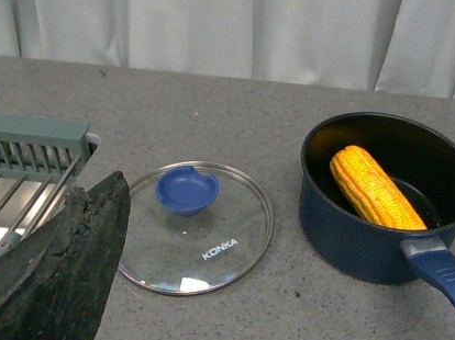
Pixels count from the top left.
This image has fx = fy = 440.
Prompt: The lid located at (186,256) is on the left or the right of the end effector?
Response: It's left for the lid located at (186,256).

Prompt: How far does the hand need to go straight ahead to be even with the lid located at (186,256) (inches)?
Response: Something like 8.5 inches.

